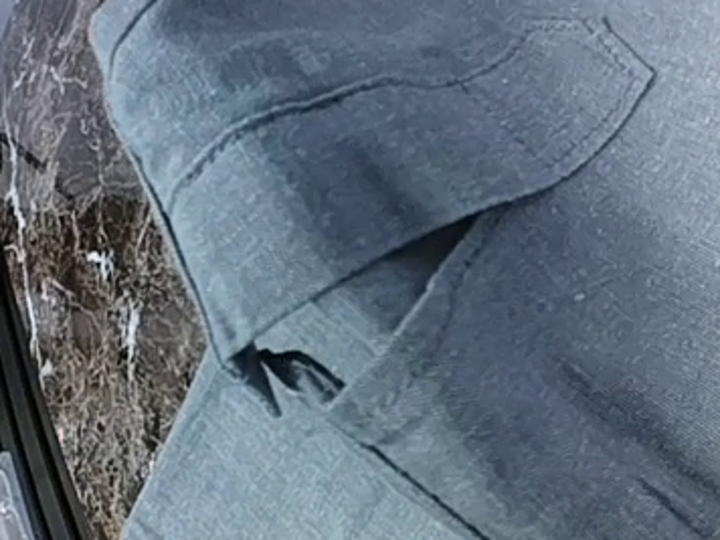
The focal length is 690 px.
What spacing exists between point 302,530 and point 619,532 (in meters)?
0.093

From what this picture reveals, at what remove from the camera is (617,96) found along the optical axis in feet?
0.376

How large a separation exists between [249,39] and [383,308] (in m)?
0.048

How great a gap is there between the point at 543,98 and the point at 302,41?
0.045 m

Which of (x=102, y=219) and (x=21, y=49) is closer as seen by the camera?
(x=102, y=219)

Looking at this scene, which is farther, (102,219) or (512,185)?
(102,219)

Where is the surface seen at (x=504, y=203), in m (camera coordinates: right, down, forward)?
(0.024, -0.011, 0.111)

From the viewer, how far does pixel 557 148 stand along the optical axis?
11.7 centimetres

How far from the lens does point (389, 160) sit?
10.4 cm

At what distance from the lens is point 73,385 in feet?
0.927

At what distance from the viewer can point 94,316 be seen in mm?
275

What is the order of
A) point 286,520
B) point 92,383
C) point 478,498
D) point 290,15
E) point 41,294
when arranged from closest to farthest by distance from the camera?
1. point 478,498
2. point 290,15
3. point 286,520
4. point 92,383
5. point 41,294

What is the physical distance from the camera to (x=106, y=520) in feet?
0.807

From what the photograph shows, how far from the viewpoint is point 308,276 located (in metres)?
0.094

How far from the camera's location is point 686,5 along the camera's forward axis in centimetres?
10.6

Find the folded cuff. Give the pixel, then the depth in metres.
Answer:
(383, 166), 0.103 metres

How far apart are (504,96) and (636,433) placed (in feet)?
0.211

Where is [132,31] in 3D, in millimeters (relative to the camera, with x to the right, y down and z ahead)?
(-36, -38, 102)
